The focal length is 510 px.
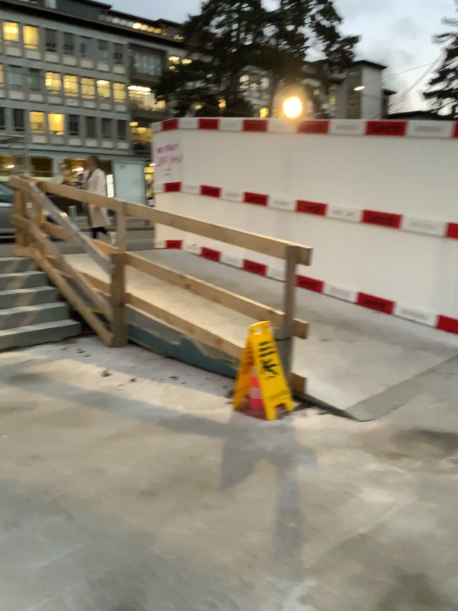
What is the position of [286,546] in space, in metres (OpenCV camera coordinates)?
(0.24, 1.04, 2.12)

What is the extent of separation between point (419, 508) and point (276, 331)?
1529mm

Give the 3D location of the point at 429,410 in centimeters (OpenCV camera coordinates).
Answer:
(138, 76, 346)

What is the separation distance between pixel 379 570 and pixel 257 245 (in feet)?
7.66

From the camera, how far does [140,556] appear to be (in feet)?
6.79

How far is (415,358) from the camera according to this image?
4.41 metres

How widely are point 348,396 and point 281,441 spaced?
2.68ft

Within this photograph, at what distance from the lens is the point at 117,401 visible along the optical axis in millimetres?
3801

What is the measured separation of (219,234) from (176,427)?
1.62 metres

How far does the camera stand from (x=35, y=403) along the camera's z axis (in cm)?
379

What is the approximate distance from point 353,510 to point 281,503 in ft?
1.09

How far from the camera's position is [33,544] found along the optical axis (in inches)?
84.6

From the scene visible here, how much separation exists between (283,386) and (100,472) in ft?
4.43

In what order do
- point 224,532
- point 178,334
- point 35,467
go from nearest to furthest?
point 224,532, point 35,467, point 178,334

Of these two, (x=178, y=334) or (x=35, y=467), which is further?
(x=178, y=334)

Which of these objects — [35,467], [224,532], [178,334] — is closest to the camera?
[224,532]

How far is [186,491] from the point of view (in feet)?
8.28

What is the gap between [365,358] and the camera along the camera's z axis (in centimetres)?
435

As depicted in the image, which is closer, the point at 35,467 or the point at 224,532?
the point at 224,532

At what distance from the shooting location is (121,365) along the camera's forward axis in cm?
472

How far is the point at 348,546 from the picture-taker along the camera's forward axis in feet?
6.97

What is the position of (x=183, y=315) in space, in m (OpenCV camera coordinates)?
(-0.42, 0.15, 4.81)
